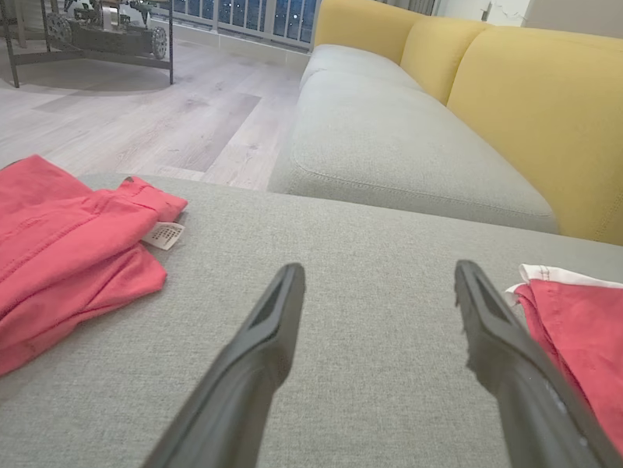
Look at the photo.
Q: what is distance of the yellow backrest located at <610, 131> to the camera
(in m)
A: around 0.631 m
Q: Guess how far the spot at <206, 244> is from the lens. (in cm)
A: around 35.2 cm
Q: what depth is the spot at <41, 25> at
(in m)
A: around 2.571 m
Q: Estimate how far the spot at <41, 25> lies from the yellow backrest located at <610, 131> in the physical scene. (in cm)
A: around 312.7 cm
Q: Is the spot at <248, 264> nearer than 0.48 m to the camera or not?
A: yep
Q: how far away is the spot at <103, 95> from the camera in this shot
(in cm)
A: around 189.5 cm
